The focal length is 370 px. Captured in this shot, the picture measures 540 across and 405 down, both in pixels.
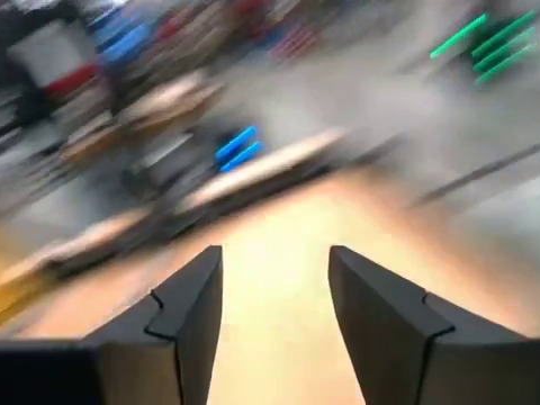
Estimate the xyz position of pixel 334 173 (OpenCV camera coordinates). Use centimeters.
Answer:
(12.3, -5.5, 70.8)

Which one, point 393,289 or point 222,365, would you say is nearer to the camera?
point 393,289

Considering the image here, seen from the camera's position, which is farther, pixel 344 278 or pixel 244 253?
pixel 244 253

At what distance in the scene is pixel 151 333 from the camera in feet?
0.186

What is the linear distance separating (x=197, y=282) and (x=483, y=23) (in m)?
3.687

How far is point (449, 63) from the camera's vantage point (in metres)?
3.295

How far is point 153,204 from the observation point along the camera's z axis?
64.5 centimetres

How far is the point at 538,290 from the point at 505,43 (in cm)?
328.8

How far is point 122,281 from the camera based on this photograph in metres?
0.594

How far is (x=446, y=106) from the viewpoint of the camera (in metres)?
2.986

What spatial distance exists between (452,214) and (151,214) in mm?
1692

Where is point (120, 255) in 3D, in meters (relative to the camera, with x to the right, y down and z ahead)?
(-0.270, 0.096, 0.640)

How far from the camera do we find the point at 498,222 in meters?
1.753

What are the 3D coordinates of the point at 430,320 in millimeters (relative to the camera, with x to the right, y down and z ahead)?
(28, 21, 66)

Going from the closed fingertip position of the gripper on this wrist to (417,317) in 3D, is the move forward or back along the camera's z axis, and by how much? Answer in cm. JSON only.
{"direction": "back", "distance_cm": 4.3}

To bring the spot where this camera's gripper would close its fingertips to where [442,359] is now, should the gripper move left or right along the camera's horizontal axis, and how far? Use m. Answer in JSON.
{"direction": "right", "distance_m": 0.024}

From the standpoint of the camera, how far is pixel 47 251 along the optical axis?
644 mm

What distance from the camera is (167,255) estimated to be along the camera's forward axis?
627 millimetres

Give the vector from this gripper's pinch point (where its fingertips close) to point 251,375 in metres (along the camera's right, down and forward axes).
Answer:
(-0.023, 0.160, 0.264)

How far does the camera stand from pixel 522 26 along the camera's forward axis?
9.264 ft

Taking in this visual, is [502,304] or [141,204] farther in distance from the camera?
[141,204]

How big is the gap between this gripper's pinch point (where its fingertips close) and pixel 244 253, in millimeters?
465

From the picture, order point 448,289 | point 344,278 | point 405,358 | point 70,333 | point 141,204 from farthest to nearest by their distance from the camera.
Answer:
point 141,204, point 70,333, point 448,289, point 344,278, point 405,358

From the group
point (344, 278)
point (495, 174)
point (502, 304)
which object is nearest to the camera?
point (344, 278)

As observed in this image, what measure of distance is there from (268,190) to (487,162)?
1.972m

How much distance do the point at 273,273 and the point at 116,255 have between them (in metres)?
0.313

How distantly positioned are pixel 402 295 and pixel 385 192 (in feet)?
1.839
